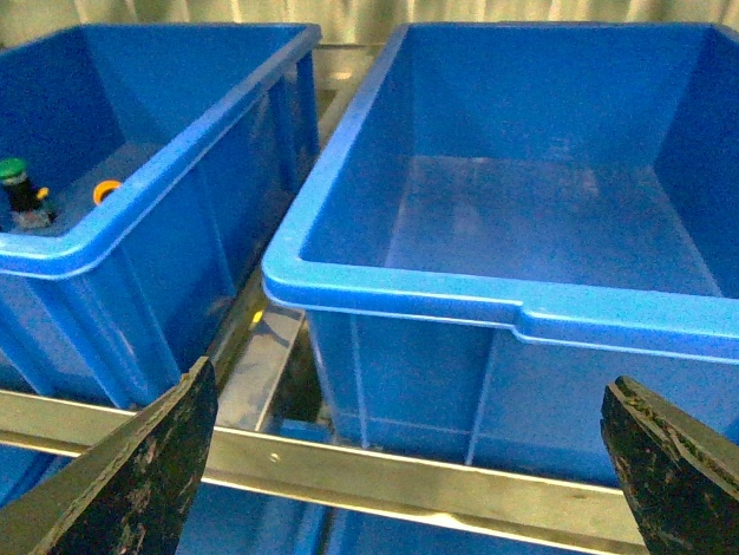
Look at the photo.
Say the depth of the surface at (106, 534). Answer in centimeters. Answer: 6.5
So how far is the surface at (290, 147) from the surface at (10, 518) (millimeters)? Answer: 524
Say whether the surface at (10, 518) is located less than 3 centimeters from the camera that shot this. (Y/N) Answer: N
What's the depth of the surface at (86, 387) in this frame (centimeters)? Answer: 33.1
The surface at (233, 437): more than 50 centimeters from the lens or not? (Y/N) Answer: N
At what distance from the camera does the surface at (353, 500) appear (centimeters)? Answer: 32.7
